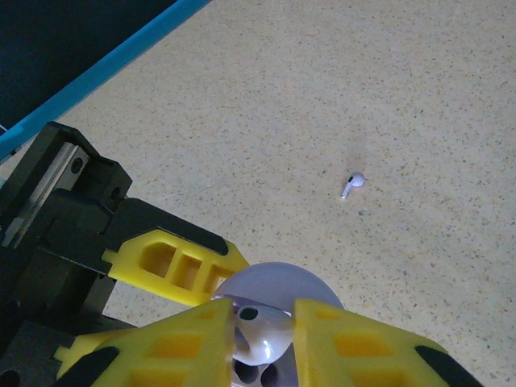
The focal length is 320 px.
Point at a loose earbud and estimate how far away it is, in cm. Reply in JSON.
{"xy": [353, 185], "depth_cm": 34.1}
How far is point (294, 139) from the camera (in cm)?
39.4
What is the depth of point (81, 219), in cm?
9.7
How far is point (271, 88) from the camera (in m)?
0.444
